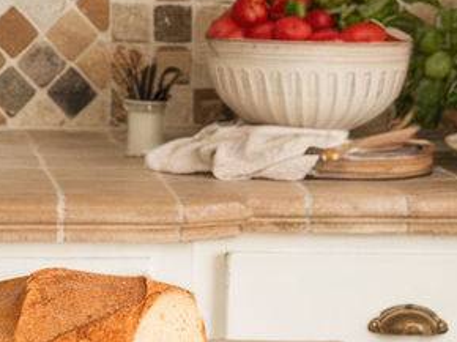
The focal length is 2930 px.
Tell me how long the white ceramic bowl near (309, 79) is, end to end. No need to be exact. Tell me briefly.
The estimated length of the white ceramic bowl near (309, 79) is 23 centimetres.
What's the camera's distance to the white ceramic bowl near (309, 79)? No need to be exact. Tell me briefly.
From the lens, the white ceramic bowl near (309, 79) is about 351 centimetres away.
